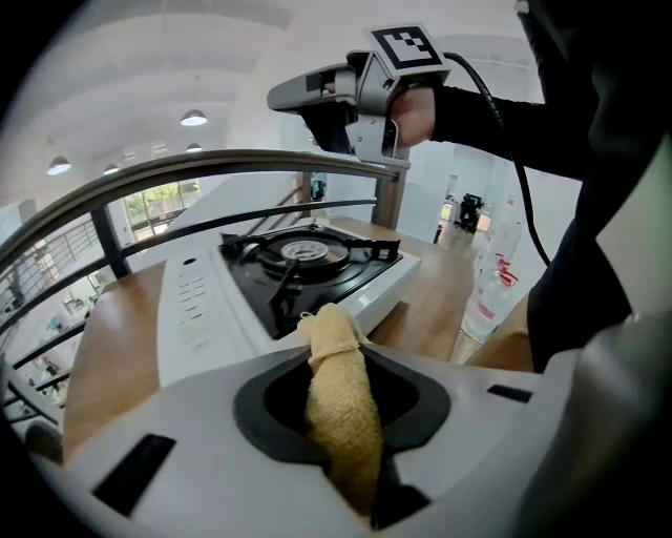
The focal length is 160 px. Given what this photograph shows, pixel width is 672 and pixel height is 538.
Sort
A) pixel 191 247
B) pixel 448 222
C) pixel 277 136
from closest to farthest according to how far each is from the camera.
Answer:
pixel 191 247
pixel 277 136
pixel 448 222

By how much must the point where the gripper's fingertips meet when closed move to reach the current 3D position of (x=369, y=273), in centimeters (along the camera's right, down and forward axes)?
(3.3, -4.6, 7.9)

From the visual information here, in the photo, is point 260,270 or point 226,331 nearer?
point 226,331

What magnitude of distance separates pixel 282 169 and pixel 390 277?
1.961 ft

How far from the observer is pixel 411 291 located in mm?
293

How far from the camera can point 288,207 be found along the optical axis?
646 millimetres

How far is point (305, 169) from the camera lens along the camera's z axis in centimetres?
60.5

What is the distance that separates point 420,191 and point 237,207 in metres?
2.957

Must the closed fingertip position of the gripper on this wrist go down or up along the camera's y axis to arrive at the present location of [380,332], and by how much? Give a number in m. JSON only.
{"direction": "down", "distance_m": 0.041}

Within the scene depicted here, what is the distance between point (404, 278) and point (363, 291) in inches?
3.10

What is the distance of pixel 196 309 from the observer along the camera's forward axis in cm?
11.5

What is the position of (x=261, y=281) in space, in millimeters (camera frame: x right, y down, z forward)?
(-80, 14, 163)

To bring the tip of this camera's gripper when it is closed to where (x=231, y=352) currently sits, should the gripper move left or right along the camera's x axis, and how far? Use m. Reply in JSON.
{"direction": "left", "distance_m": 0.079}

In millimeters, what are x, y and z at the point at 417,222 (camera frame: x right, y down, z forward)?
(1578, -885, 2797)

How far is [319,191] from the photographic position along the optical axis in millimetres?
4562

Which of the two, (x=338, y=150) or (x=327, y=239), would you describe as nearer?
(x=338, y=150)

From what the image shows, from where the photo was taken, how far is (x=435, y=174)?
2.266m

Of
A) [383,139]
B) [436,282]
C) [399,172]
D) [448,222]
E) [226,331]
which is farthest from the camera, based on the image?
[448,222]

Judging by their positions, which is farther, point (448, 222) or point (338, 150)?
point (448, 222)

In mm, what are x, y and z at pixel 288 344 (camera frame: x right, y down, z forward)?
(-38, 61, 117)

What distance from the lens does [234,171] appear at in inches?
16.87

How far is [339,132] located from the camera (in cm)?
16.3

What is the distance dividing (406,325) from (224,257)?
289mm

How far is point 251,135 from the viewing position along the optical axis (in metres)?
2.849

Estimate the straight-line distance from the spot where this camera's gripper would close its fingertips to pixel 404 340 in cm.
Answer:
13.9

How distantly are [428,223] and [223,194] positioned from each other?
10.650 feet

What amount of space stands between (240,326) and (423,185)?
10.752 ft
